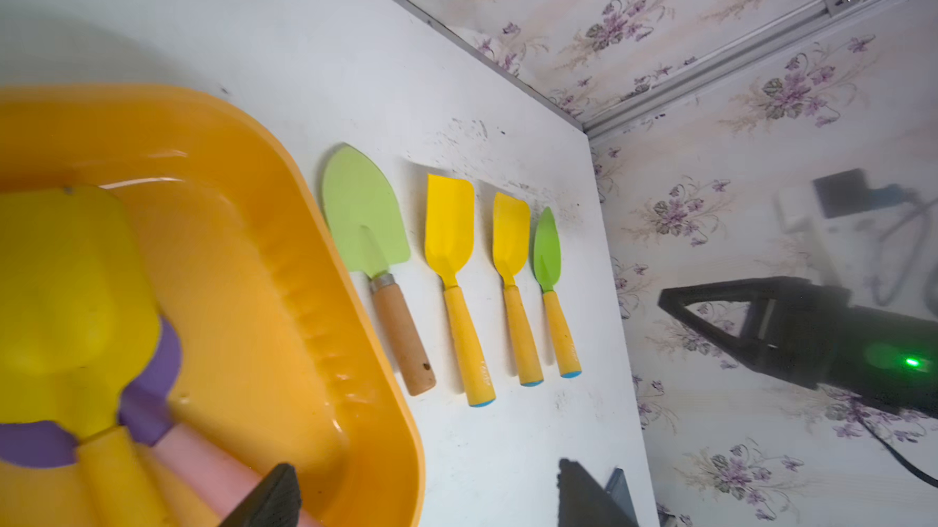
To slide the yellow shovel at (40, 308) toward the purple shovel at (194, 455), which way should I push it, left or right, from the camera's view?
right
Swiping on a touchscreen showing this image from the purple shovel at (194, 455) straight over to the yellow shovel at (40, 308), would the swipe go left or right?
left
